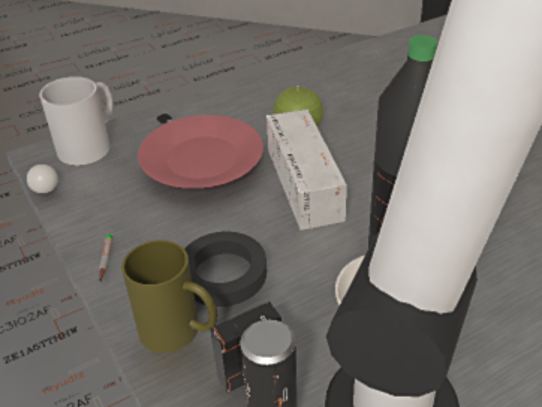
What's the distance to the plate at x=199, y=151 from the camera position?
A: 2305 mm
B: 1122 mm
B

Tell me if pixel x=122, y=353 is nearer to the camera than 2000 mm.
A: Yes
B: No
A

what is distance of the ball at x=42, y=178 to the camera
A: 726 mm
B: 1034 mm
B

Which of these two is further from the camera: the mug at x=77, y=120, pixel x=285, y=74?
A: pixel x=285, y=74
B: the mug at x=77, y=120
A

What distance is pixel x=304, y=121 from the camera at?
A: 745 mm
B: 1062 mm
B

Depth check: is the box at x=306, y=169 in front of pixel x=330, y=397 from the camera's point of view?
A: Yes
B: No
B

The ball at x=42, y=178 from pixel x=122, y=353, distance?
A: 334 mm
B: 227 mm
A

